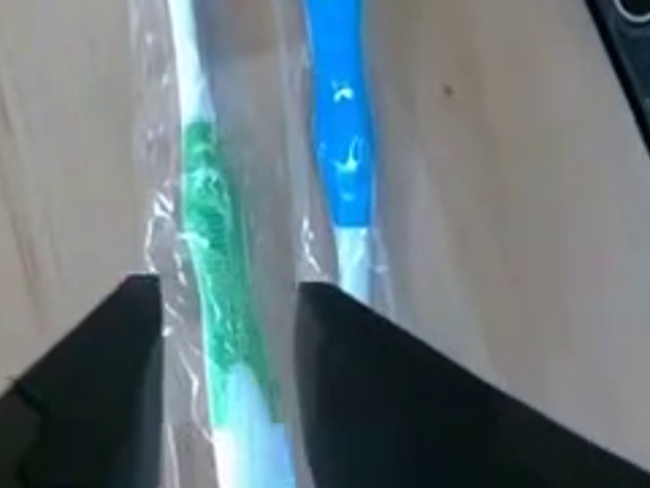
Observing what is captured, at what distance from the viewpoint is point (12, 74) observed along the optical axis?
0.175 metres

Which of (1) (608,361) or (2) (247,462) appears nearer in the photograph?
(2) (247,462)

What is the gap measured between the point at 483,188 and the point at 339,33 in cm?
4.5

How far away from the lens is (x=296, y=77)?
0.188 m

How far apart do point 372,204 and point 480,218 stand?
0.080ft

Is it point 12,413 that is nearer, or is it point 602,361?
point 12,413

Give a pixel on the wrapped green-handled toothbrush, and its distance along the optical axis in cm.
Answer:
[201,201], 17.7 cm

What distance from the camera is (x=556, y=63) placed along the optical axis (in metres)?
0.206

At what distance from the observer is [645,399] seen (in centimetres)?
19.6

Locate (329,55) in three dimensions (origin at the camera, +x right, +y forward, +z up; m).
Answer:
(0.000, 0.185, 0.040)

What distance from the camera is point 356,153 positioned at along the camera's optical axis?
0.602 ft

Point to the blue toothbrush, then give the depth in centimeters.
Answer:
(329, 39), 18.6 centimeters

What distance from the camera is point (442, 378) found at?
8.2 cm

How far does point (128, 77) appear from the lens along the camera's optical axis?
0.181m

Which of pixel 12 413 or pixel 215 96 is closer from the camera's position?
pixel 12 413

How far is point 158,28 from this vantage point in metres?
0.184

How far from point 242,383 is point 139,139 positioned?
0.176ft

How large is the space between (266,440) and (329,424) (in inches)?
3.21

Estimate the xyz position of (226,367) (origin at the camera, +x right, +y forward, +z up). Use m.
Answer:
(-0.019, 0.171, -0.024)
